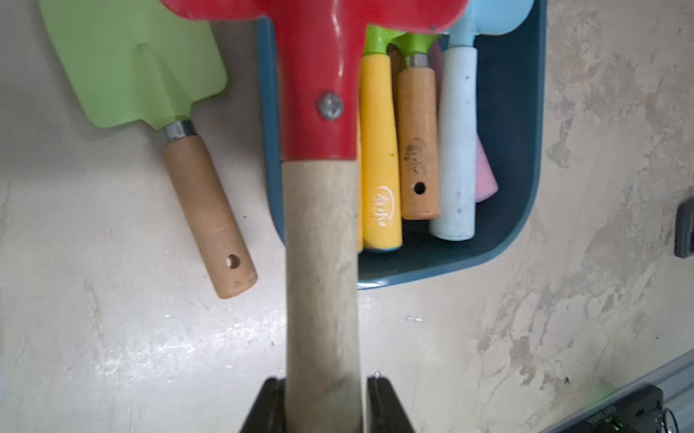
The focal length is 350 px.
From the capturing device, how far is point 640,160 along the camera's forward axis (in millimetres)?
373

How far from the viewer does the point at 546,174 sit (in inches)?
12.46

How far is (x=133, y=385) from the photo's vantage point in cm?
19.6

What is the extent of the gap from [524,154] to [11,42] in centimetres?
27.1

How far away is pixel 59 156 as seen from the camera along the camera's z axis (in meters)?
0.16

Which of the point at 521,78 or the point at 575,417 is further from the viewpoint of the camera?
the point at 575,417

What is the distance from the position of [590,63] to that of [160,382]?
411 mm

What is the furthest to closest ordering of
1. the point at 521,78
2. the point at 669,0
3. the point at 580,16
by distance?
1. the point at 669,0
2. the point at 580,16
3. the point at 521,78

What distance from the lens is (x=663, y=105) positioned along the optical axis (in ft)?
1.24

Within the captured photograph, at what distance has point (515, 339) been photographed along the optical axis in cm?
32.8

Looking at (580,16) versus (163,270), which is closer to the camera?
(163,270)

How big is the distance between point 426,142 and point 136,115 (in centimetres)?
15.3

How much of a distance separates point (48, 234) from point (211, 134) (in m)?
0.09

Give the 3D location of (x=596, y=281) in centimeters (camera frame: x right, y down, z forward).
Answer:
(24.8, 6.0, 36.9)

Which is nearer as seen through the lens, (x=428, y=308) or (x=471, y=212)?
(x=471, y=212)

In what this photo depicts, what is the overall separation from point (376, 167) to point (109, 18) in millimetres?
150

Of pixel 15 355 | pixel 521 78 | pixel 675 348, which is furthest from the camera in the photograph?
pixel 675 348

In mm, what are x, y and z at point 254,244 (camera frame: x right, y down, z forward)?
(-57, 16, 213)

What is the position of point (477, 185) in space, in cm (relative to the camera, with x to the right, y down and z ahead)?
(7.9, -1.8, 21.8)

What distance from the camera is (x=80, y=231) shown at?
0.568ft

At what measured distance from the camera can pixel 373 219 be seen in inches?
7.40

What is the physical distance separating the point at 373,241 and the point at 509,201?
0.09m

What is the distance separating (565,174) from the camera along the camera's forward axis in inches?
12.89
